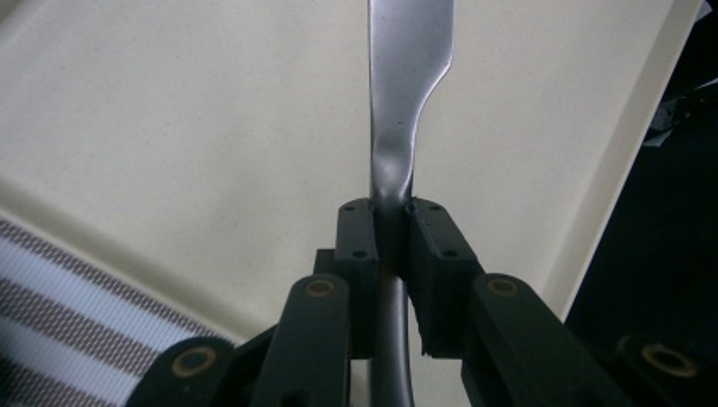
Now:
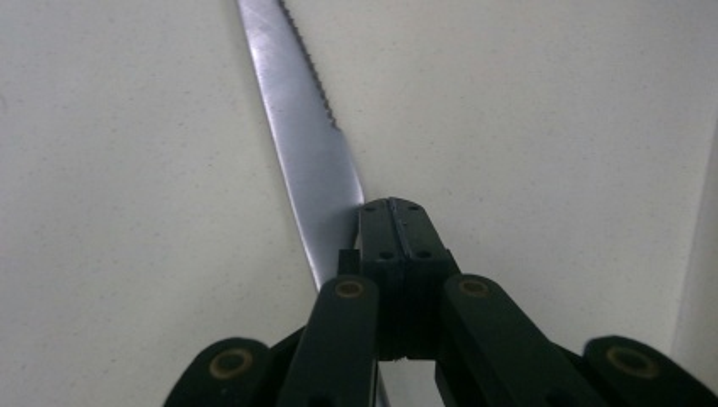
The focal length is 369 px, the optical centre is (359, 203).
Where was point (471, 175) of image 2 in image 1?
[480, 86]
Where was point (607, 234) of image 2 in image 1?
[554, 146]
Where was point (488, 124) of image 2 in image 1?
[497, 57]
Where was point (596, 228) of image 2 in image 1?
[549, 140]
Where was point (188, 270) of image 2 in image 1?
[296, 95]
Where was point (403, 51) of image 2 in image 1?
out of view
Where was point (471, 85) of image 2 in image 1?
[491, 30]
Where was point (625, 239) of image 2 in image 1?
[564, 152]
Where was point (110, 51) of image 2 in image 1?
out of view
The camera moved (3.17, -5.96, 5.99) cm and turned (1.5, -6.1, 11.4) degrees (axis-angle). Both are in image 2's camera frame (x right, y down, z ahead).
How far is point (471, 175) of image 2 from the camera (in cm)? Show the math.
In image 1: (480, 86)
Lens distortion: small
With the camera's turn undone = (480, 86) rotated by (-1.5, 6.1, -11.4) degrees = (498, 66)
Shift in y = 66 - 175 = -109 px
Pixels from centre = 66 - 203 = -137 px
Depth = (focal length * move down - pixels from centre * move ahead) / shift = (369 * (-5.96) - (-137) * 5.99) / (-109) = (-2199.24 - (-820.63)) / (-109) = -1378.61 / (-109) = 12.6 cm
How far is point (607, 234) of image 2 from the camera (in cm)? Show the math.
In image 1: (554, 146)
Lens distortion: small
With the camera's turn undone = (554, 146) rotated by (-1.5, 6.1, -11.4) degrees = (590, 109)
Shift in y = 109 - 234 = -125 px
Pixels from centre = 109 - 203 = -94 px
Depth = (focal length * move down - pixels from centre * move ahead) / shift = (369 * (-5.96) - (-94) * 5.99) / (-125) = (-2199.24 - (-563.06)) / (-125) = -1636.18 / (-125) = 13.1 cm
